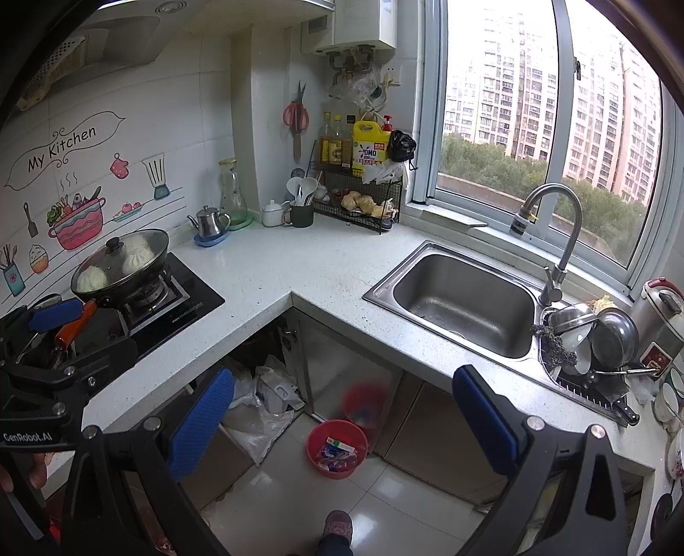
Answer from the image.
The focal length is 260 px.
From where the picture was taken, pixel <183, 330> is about 19 inches away.
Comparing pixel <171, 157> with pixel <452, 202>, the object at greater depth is pixel <452, 202>.
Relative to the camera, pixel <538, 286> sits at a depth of 26 inches.
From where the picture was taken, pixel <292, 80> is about 27 inches away.
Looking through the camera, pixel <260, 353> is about 35 inches away.
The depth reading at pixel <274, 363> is 35 inches.
